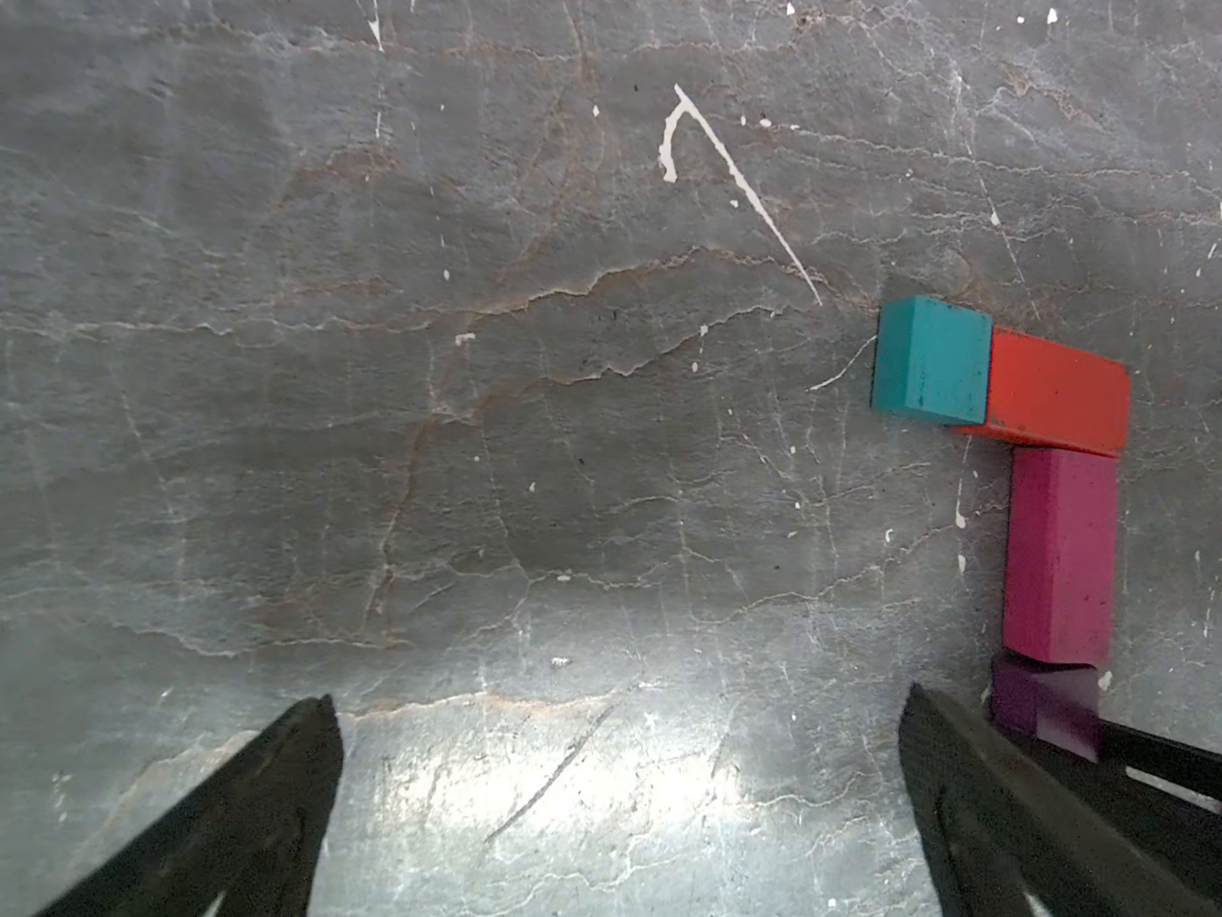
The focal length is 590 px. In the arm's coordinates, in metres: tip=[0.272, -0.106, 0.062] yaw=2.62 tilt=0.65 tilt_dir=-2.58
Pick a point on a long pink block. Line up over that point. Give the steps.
Long pink block: pixel (1059, 570)
Going straight down, the gripper lands at: (550, 645)
Offset right in the picture ≈ 0.153 m
Offset up in the picture ≈ 0.011 m
Picture right, in the arm's axes = (cos(yaw), sin(yaw)) = (cos(2.62), sin(2.62)) = (-0.867, 0.498)
Picture up, in the arm's axes = (-sin(yaw), cos(yaw)) = (-0.498, -0.867)
Move = offset right * picture right + offset up * picture up = 0.153 * (-0.867, 0.498) + 0.011 * (-0.498, -0.867) = (-0.138, 0.067) m
Goal = tip + move = (0.272, -0.106) + (-0.138, 0.067) = (0.134, -0.039) m
Distance to move = sqrt((-0.138)^2 + 0.067^2) = 0.153 m
Lined up before the move (within 0.02 m)? 0.153 >= 0.02, so no
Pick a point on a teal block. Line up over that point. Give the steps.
Teal block: pixel (936, 340)
Going straight down, the gripper lands at: (550, 645)
Offset right in the picture ≈ 0.105 m
Offset up in the picture ≈ 0.073 m
Picture right, in the arm's axes = (cos(yaw), sin(yaw)) = (cos(2.62), sin(2.62)) = (-0.867, 0.498)
Picture up, in the arm's axes = (-sin(yaw), cos(yaw)) = (-0.498, -0.867)
Move = offset right * picture right + offset up * picture up = 0.105 * (-0.867, 0.498) + 0.073 * (-0.498, -0.867) = (-0.127, -0.011) m
Goal = tip + move = (0.272, -0.106) + (-0.127, -0.011) = (0.145, -0.117) m
Distance to move = sqrt((-0.127)^2 + (-0.011)^2) = 0.127 m
Lined up before the move (within 0.02 m)? 0.127 >= 0.02, so no
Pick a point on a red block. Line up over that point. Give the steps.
Red block: pixel (1053, 387)
Going straight down, the gripper lands at: (550, 645)
Offset right in the picture ≈ 0.151 m
Offset up in the picture ≈ 0.063 m
Picture right, in the arm's axes = (cos(yaw), sin(yaw)) = (cos(2.62), sin(2.62)) = (-0.867, 0.498)
Picture up, in the arm's axes = (-sin(yaw), cos(yaw)) = (-0.498, -0.867)
Move = offset right * picture right + offset up * picture up = 0.151 * (-0.867, 0.498) + 0.063 * (-0.498, -0.867) = (-0.162, 0.021) m
Goal = tip + move = (0.272, -0.106) + (-0.162, 0.021) = (0.110, -0.085) m
Distance to move = sqrt((-0.162)^2 + 0.021^2) = 0.163 m
Lined up before the move (within 0.02 m)? 0.163 >= 0.02, so no
